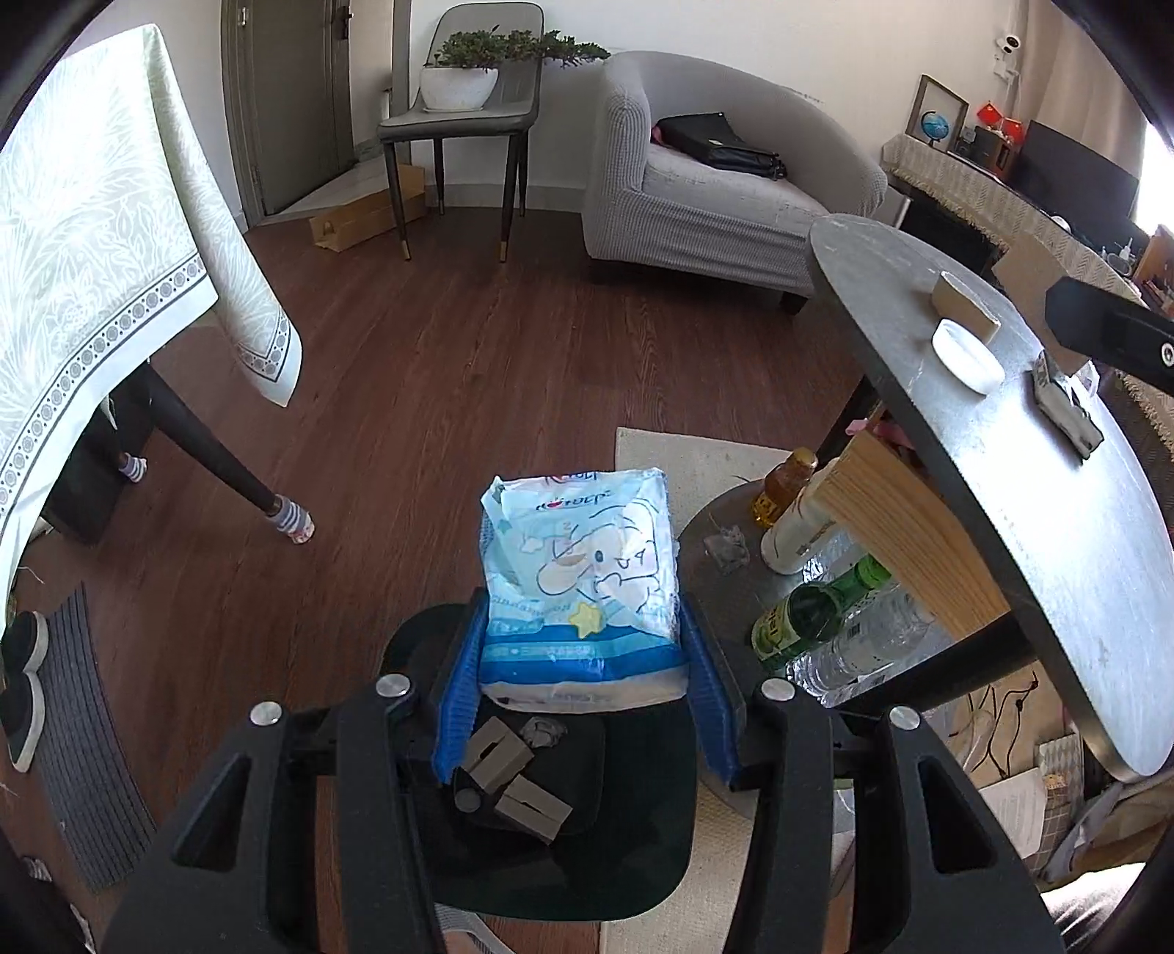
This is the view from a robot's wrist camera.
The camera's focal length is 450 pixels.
**Question:** Which would a tape measure from the camera show a smaller reading for, the white bottle near (800, 534) or the light-blue tissue pack?
**Answer:** The light-blue tissue pack

**Question:** Is the pixel column number of the white bottle near (800, 534) higher than that of the image's centre column?
**Answer:** Yes

**Question:** If the camera photo were rotated 180 degrees, which side of the light-blue tissue pack would the white bottle near (800, 534) appear on: right or left?
**Answer:** Left

**Question:** To make the light-blue tissue pack as far from the camera as the white bottle near (800, 534), which way would the light-blue tissue pack need to move, toward the camera or away from the camera?
**Answer:** Away from the camera

